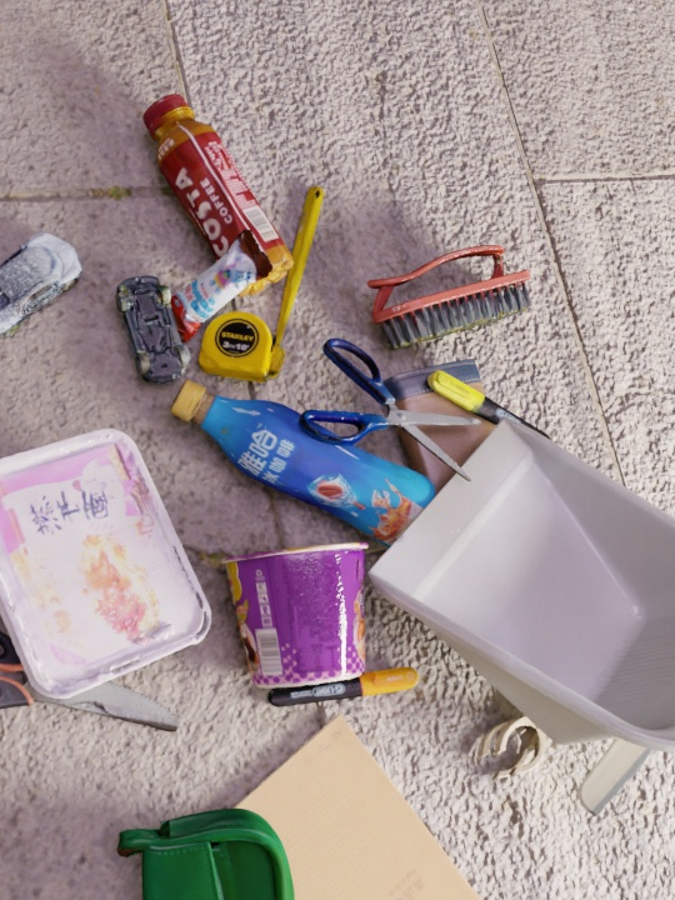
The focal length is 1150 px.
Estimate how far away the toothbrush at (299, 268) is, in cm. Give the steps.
Opposite edges: (317, 186), (270, 377)
Real span parallel to the image plane ≈ 16.9 cm
Span in pixels = sqrt((317 - 270)^2 + (377 - 186)^2) = 197 px
Depth = focal length * real span / span in pixels = 1150 * 16.9 / 197 = 98.7 cm
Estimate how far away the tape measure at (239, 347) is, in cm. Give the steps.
Opposite edges: (199, 349), (280, 349)
Real span parallel to the image plane ≈ 6.6 cm
Span in pixels = 280 - 199 = 81 px
Depth = focal length * real span / span in pixels = 1150 * 6.6 / 81 = 93.7 cm
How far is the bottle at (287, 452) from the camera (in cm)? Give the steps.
Opposite edges: (176, 395), (417, 516)
Real span parallel to the image plane ≈ 21.3 cm
Span in pixels = sqrt((417 - 176)^2 + (516 - 395)^2) = 270 px
Depth = focal length * real span / span in pixels = 1150 * 21.3 / 270 = 90.7 cm
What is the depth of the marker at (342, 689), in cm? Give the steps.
Opposite edges: (267, 698), (419, 676)
Real span parallel to the image plane ≈ 11.9 cm
Span in pixels = sqrt((419 - 267)^2 + (698 - 676)^2) = 154 px
Depth = focal length * real span / span in pixels = 1150 * 11.9 / 154 = 88.9 cm
